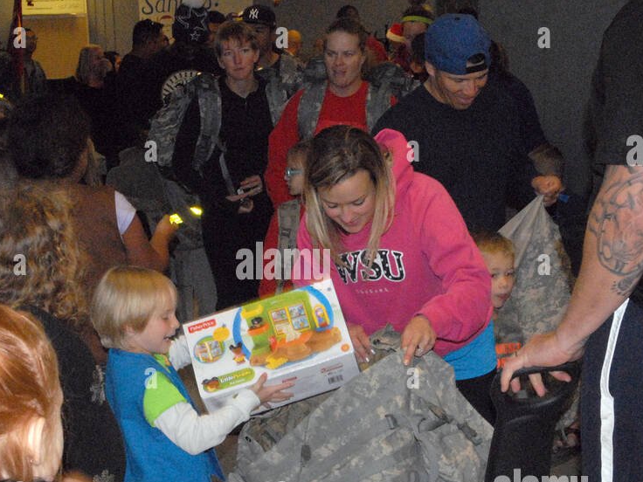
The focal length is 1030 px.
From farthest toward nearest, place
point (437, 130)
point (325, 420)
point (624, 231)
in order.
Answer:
point (437, 130), point (325, 420), point (624, 231)

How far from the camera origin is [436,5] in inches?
622

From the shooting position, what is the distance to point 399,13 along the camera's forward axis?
1708cm

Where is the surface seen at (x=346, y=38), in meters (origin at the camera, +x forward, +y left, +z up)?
(4.27, -0.10, 0.82)

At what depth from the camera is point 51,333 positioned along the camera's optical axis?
2162 millimetres

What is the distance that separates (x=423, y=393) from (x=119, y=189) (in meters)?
3.23

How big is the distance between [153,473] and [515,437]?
1.00 m

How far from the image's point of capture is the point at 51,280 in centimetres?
231

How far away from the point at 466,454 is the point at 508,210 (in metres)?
3.86

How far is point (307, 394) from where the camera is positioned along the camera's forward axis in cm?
245

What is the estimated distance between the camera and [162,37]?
7331 mm

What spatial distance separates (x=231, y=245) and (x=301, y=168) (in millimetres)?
1052

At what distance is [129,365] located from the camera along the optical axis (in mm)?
2414

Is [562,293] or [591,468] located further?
[562,293]

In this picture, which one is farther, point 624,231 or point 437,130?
point 437,130

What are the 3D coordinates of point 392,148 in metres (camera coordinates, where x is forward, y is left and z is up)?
(2.92, -0.20, 0.26)

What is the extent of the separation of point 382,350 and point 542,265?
1.77m

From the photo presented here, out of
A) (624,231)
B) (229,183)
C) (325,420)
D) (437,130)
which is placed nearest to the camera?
(624,231)

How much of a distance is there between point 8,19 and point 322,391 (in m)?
15.5

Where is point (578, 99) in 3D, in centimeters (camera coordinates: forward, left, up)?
(561, -137, 75)

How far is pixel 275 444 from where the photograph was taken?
2.34m

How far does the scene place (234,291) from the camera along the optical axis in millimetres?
4757

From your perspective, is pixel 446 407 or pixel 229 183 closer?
pixel 446 407
